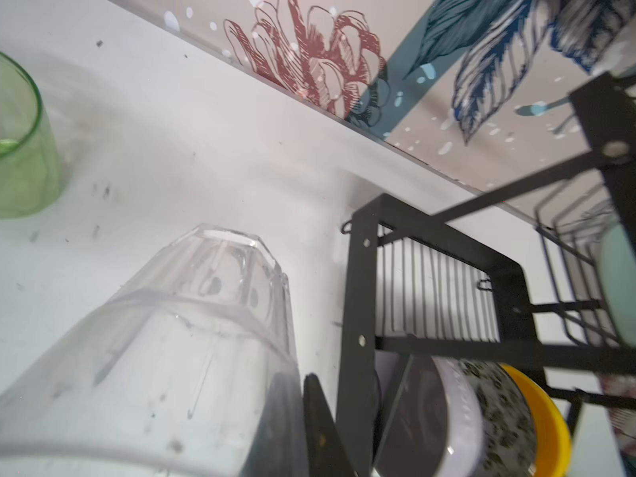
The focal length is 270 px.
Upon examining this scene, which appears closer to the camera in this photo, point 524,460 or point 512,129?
point 524,460

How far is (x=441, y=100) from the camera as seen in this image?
1.444ft

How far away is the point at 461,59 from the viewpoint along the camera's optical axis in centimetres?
38.6

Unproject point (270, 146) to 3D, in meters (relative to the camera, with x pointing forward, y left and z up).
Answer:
(0.340, 0.063, 0.111)

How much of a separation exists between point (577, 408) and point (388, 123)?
42.5 centimetres

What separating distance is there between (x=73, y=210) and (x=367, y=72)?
0.40m

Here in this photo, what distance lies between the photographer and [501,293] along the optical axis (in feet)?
1.46

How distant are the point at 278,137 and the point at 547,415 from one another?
1.290 ft

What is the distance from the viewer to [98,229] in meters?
0.22

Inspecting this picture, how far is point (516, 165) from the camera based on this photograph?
1.834 feet

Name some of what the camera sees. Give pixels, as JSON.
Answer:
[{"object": "clear glass", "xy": [202, 331]}]

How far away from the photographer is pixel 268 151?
1.102 ft

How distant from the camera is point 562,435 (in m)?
0.27

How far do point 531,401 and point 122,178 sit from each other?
0.45 meters

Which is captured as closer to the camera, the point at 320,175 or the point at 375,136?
the point at 320,175

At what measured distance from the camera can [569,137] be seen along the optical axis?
1.632 feet

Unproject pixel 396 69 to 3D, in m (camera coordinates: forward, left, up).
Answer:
(0.396, -0.111, 0.229)

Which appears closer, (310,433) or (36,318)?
(310,433)
